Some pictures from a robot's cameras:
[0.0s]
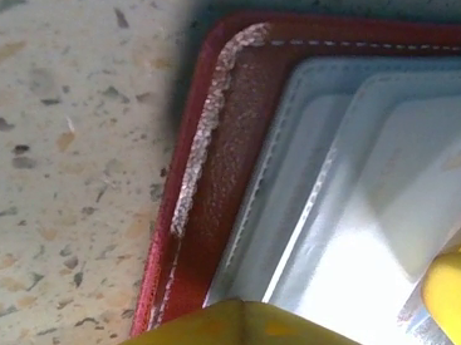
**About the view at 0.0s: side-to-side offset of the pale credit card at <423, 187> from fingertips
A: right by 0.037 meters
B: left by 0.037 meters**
A

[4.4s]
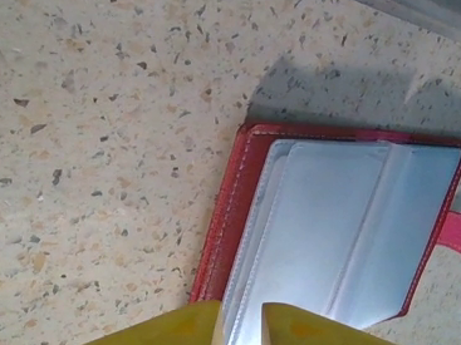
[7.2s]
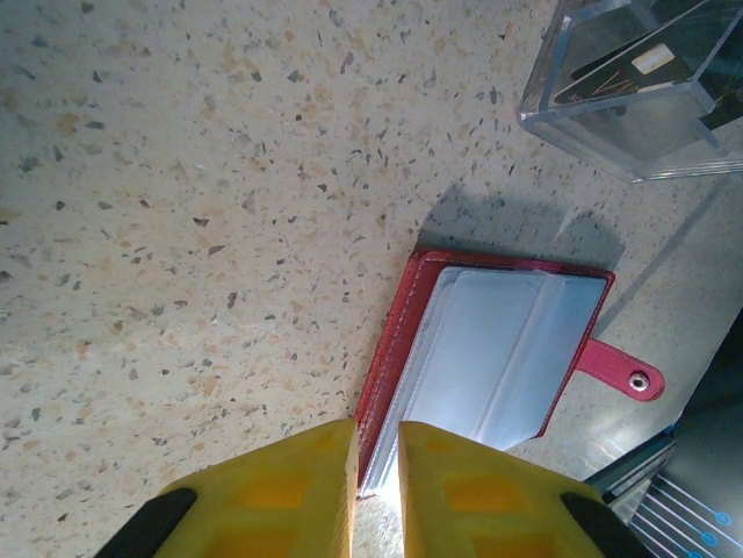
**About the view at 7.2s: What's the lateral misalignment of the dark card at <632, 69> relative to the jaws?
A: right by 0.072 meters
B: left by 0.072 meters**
A

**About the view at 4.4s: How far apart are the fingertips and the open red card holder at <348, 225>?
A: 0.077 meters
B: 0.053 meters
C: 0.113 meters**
C

